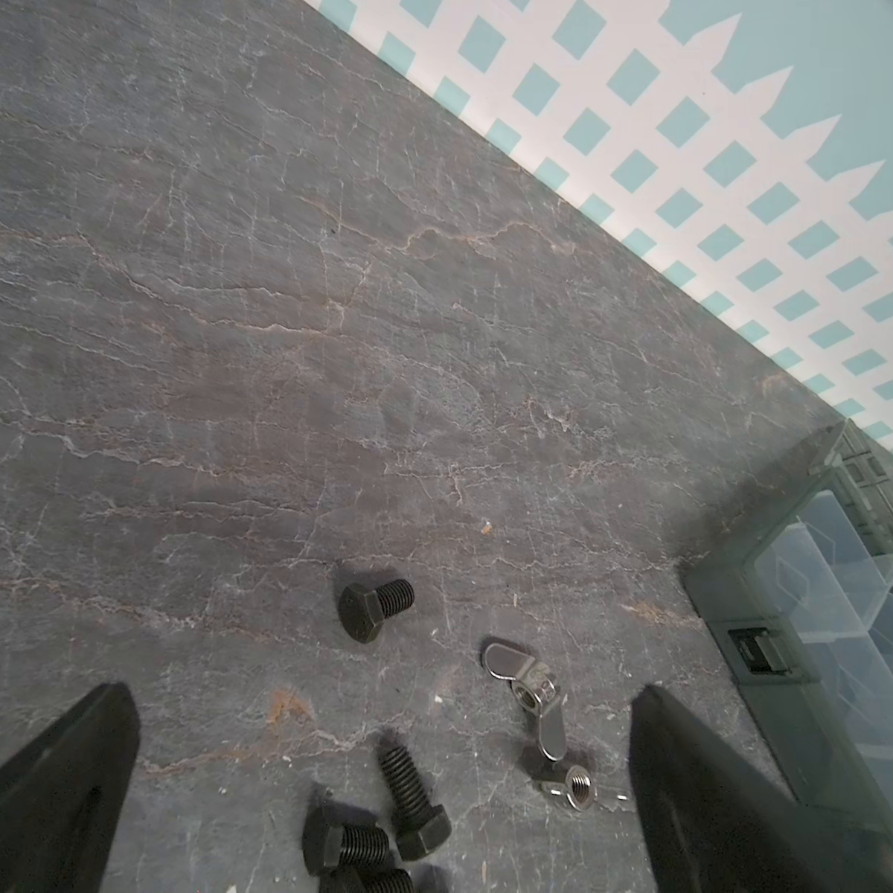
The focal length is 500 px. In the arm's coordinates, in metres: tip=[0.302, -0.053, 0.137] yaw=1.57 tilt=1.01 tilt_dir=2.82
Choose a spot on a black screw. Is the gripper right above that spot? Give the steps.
Black screw: at (334, 845)
Going straight down, the gripper lands at: (225, 709)
Gap right in the picture ≈ 0.041 m
Gap up in the picture ≈ -0.041 m
Picture right, in the arm's axes = (cos(yaw), sin(yaw)) = (cos(1.57), sin(1.57)) = (0.001, 1.000)
Picture up, in the arm's axes = (-sin(yaw), cos(yaw)) = (-1.000, 0.001)
Move = gap right * picture right + gap up * picture up = 0.041 * (0.001, 1.000) + (-0.041) * (-1.000, 0.001) = (0.041, 0.041) m
Goal = tip + move = (0.302, -0.053) + (0.041, 0.041) = (0.343, -0.012) m
Length of the move = sqrt(0.041^2 + 0.041^2) = 0.058 m
Lined up (within 0.02 m)? 0.058 >= 0.02, so no
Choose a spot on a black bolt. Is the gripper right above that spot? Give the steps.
Black bolt: at (364, 606)
Going straight down, the gripper lands at: (225, 709)
Gap right in the picture ≈ 0.051 m
Gap up in the picture ≈ 0.037 m
Picture right, in the arm's axes = (cos(yaw), sin(yaw)) = (cos(1.57), sin(1.57)) = (0.001, 1.000)
Picture up, in the arm's axes = (-sin(yaw), cos(yaw)) = (-1.000, 0.001)
Move = gap right * picture right + gap up * picture up = 0.051 * (0.001, 1.000) + 0.037 * (-1.000, 0.001) = (-0.037, 0.051) m
Goal = tip + move = (0.302, -0.053) + (-0.037, 0.051) = (0.265, -0.002) m
Length of the move = sqrt((-0.037)^2 + 0.051^2) = 0.063 m
Lined up (within 0.02 m)? 0.063 >= 0.02, so no
